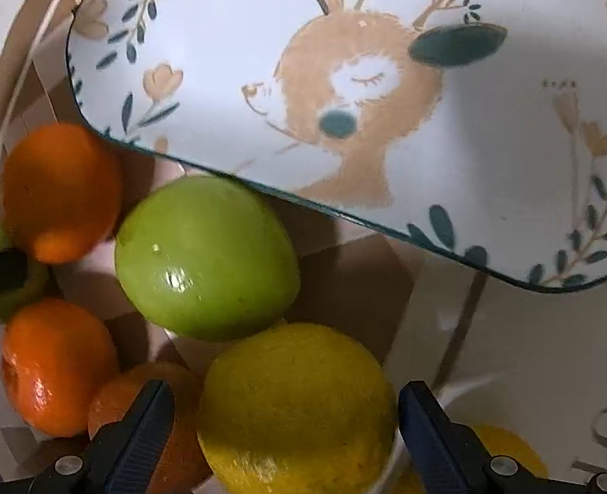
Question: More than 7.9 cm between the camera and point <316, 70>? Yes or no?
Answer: Yes.

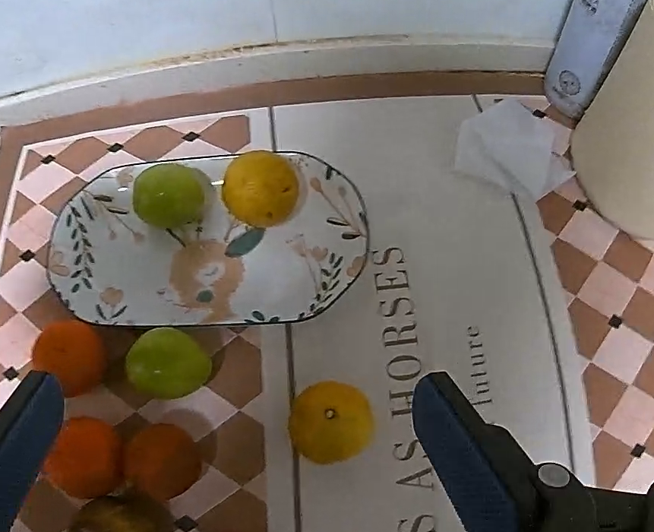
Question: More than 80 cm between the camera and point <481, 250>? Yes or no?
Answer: No.

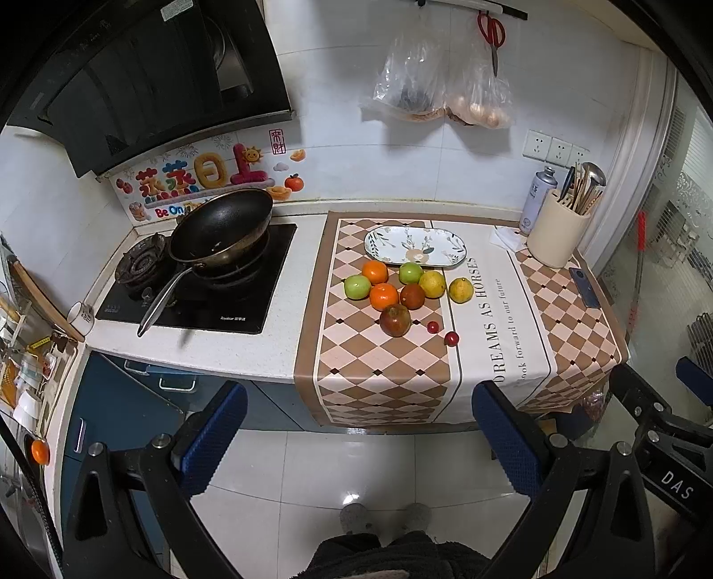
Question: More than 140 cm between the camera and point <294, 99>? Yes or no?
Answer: No.

